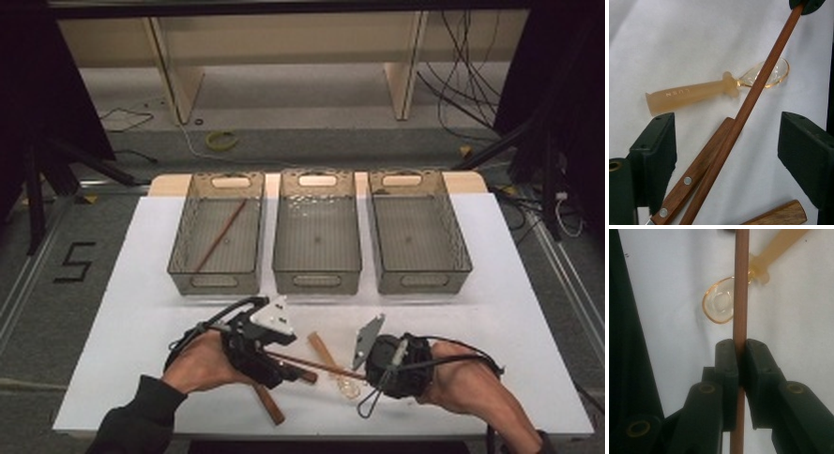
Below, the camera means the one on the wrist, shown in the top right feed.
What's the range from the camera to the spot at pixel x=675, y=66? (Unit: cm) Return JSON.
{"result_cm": 19.4}
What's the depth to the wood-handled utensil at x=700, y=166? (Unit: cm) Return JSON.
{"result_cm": 15.4}
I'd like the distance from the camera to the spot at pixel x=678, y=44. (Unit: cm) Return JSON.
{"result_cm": 20.3}
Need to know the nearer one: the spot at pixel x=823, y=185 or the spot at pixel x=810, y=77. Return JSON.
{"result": "spot at pixel x=823, y=185"}
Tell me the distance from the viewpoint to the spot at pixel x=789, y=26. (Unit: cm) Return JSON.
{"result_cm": 14.2}
